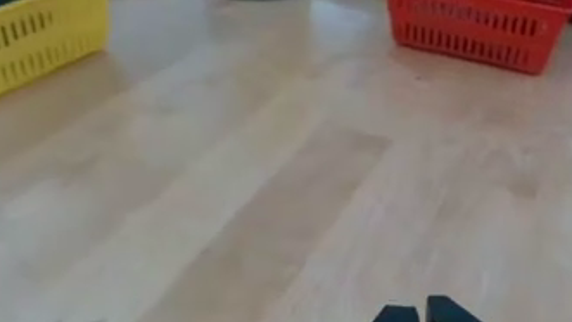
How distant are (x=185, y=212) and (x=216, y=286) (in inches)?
2.29

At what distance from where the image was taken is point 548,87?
40.8 centimetres

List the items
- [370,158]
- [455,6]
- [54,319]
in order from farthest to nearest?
[455,6] > [370,158] > [54,319]

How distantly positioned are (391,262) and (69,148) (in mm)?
207

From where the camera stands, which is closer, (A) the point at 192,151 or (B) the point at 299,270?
(B) the point at 299,270

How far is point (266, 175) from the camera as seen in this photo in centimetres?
32.3

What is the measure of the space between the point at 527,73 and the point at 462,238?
21.3cm

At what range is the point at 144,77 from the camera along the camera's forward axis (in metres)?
0.433

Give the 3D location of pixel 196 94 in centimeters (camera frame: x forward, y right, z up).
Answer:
(40.8, -6.0, 4.5)

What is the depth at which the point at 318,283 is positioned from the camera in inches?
9.83

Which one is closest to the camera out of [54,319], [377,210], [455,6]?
[54,319]

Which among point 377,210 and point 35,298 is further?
point 377,210

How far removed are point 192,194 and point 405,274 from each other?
0.124 meters

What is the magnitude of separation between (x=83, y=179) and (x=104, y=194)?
0.021m

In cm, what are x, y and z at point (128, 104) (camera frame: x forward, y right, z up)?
(39.7, -10.3, 3.6)

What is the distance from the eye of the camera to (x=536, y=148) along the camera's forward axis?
0.339 metres

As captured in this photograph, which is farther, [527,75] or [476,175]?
[527,75]

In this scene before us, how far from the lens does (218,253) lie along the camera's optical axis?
0.885 ft

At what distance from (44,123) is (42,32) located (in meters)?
0.077

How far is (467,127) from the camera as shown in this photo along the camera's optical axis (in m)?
0.362

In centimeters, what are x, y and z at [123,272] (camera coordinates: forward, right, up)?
(26.2, -7.2, -5.1)

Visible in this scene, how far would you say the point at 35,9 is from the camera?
40.7cm

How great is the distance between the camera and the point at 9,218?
0.978 ft
